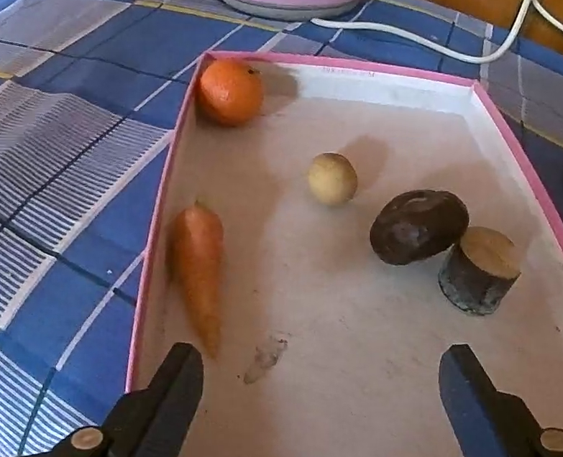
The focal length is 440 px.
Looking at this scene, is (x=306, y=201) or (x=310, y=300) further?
(x=306, y=201)

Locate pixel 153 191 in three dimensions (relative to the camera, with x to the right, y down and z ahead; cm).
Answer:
(-6.7, -1.9, 22.3)

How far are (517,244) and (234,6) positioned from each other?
0.33 m

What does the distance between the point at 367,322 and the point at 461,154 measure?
142mm

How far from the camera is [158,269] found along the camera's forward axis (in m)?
0.17

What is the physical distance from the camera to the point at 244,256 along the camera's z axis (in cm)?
19.8

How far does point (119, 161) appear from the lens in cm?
23.7

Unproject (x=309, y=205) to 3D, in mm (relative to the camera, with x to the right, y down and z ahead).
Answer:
(14, -11, 223)

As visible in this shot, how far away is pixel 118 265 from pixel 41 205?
2.53 inches

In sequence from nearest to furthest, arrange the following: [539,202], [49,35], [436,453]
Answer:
[436,453], [539,202], [49,35]

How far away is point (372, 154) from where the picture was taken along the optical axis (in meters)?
0.25

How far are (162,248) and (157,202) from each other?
18 millimetres

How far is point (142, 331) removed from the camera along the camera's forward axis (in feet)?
0.47

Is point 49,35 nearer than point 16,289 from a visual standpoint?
No

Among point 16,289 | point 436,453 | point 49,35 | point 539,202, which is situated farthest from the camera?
point 49,35

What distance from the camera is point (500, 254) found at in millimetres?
180

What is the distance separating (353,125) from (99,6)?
1.031 feet

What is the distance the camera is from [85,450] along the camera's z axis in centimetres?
7.0

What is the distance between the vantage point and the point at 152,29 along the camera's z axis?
0.35 m

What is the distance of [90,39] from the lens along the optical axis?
1.117 feet

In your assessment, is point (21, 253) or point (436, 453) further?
point (21, 253)

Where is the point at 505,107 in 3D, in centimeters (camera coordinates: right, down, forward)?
(18.4, -10.2, 32.3)

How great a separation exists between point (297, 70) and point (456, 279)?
16.9cm
